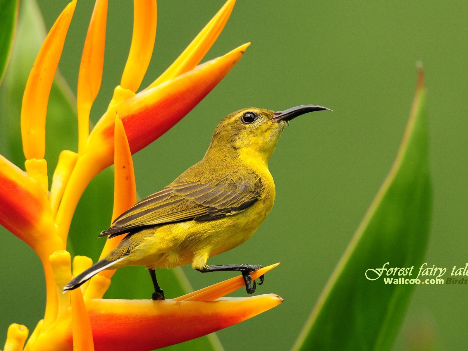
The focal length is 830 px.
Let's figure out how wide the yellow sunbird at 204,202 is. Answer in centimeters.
I'd say 4.2 cm.

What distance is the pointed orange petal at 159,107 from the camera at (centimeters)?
Roughly 23.3 cm from the viewpoint.

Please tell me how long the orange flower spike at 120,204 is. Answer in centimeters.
4.8 cm, roughly.

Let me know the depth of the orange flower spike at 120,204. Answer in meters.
Estimated at 0.225 m.

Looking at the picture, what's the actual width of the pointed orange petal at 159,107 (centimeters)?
Best guess: 1.2 cm.

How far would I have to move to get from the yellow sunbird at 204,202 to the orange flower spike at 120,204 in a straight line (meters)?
Approximately 0.045 m.

